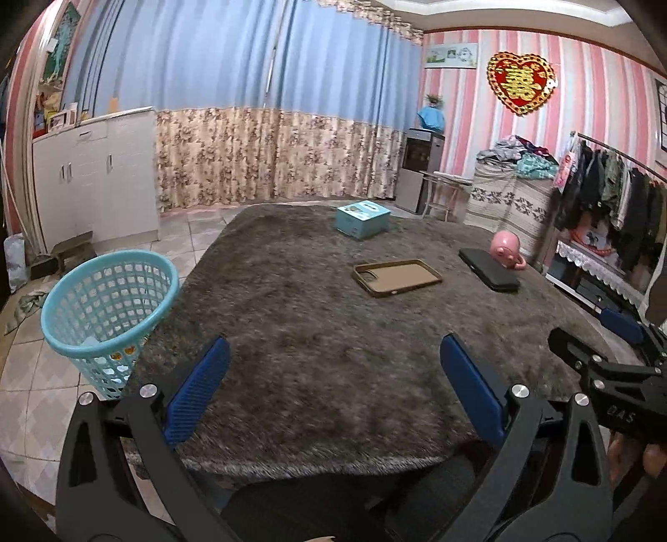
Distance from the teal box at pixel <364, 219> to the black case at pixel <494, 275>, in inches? approx 11.4 inches
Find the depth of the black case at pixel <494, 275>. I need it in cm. The camera is 44.0 centimeters from the black case at pixel <494, 275>.
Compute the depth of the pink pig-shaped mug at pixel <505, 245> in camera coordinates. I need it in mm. That's 485 millimeters.
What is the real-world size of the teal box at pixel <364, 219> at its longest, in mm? I'd guess 131 millimeters.
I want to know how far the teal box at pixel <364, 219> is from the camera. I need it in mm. Roughly 513 millimeters from the viewpoint.
